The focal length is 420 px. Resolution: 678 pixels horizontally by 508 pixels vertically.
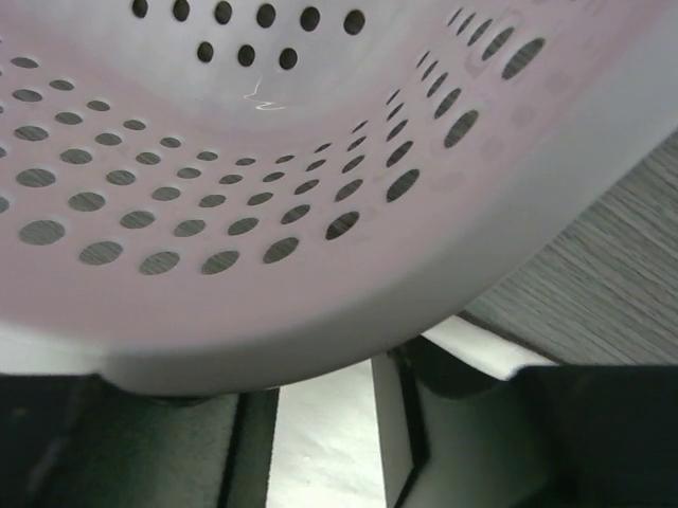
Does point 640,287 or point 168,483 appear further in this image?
point 640,287

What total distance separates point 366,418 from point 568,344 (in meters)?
0.084

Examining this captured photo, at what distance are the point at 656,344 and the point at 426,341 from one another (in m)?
0.097

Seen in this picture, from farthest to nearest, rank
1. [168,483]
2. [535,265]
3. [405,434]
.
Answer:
[535,265], [405,434], [168,483]

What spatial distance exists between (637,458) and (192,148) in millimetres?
125

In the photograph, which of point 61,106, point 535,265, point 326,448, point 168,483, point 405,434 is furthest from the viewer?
point 326,448

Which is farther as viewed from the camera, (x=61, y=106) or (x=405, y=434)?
(x=61, y=106)

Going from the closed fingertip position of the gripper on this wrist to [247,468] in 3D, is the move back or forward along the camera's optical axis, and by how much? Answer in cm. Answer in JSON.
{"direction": "back", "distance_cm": 7.1}

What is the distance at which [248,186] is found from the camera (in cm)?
11.7

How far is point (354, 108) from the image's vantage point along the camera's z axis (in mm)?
121

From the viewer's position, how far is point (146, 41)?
12.5 cm

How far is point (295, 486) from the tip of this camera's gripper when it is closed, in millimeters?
108

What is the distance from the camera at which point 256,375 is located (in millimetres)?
64

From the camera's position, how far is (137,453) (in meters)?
0.041

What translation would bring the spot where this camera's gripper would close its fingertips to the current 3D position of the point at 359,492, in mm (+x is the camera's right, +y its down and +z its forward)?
(13, 94, 46)

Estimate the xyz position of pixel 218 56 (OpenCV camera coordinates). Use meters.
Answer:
(-0.036, -0.060, 0.124)

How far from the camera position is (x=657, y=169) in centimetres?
11.9

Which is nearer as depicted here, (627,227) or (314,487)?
(627,227)

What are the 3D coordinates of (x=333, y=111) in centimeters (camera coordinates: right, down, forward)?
(-0.2, -4.3, 12.4)

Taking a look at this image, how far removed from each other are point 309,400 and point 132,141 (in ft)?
0.391

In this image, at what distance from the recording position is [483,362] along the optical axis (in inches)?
6.08

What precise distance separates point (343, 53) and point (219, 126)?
4.4cm

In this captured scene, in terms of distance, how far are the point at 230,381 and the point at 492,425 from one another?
0.128ft

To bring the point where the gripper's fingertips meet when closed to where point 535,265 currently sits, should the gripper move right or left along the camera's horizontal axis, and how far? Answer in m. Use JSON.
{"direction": "right", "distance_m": 0.068}

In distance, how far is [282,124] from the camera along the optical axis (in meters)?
0.128

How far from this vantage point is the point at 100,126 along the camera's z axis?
4.65 inches

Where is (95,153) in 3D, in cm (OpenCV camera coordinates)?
(-6.6, -2.8, 11.2)
